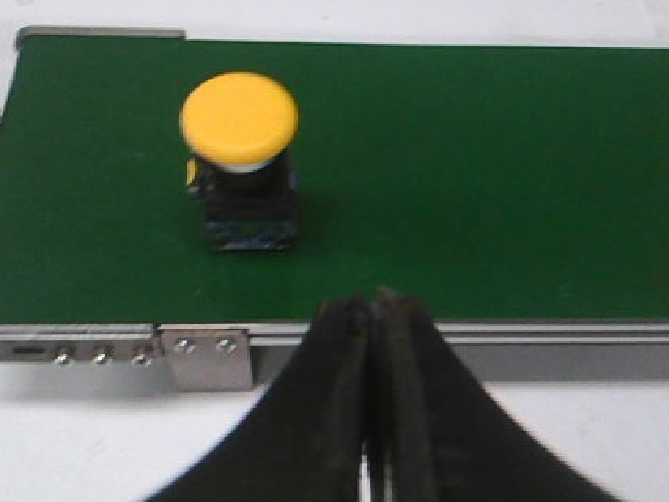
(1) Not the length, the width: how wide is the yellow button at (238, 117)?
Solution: Roughly 4.0 centimetres.
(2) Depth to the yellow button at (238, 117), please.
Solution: Roughly 26.7 centimetres.
